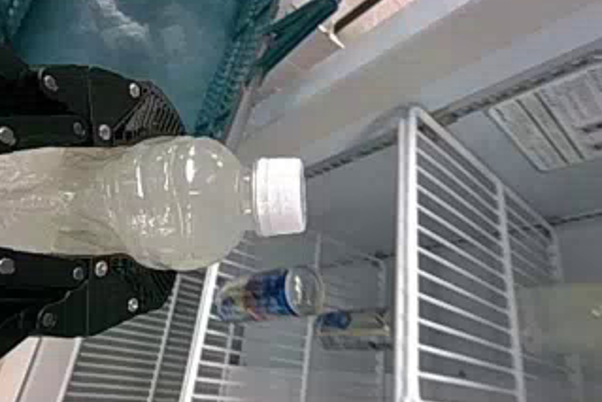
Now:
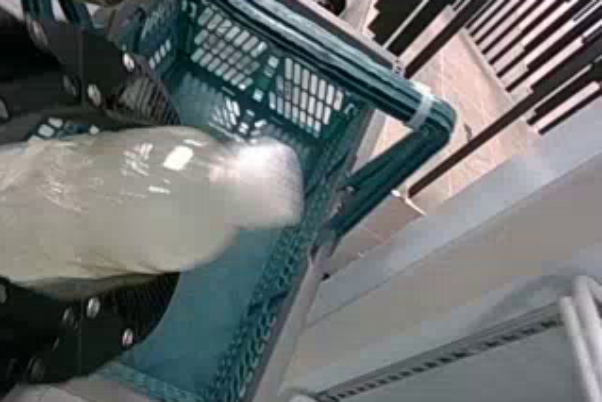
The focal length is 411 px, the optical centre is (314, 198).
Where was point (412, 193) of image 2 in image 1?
[337, 28]
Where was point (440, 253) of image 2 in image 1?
[330, 90]
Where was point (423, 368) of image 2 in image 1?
[321, 172]
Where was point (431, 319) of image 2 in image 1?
[325, 136]
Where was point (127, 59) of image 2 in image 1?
moved
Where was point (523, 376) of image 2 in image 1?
[386, 174]
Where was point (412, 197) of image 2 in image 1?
[337, 31]
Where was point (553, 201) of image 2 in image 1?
[400, 56]
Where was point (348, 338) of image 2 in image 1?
[268, 151]
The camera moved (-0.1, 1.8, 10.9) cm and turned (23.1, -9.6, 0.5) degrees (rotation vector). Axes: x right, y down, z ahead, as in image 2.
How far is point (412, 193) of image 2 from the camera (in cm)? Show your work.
In image 1: (337, 28)
Lens distortion: small
Without the rotation = (337, 28) rotated by (-23.1, 9.6, -0.5) degrees = (403, 201)
Shift in x = 403 - 412 = -9 px, too small to triangulate
Depth: about 116.6 cm
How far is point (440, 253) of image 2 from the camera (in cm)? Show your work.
In image 1: (330, 90)
Lens distortion: small
Without the rotation = (330, 90) rotated by (-23.1, 9.6, -0.5) degrees = (400, 258)
Shift in x = 400 - 440 = -40 px
Pixels from centre = 400 - 314 = 86 px
Depth = (focal length * move right - pixels from centre * move ahead) / shift = (411 * (-0.1) - 86 * 10.9) / (-40) = (-41.1 - 937.4) / (-40) = -978.5 / (-40) = 24.5 cm
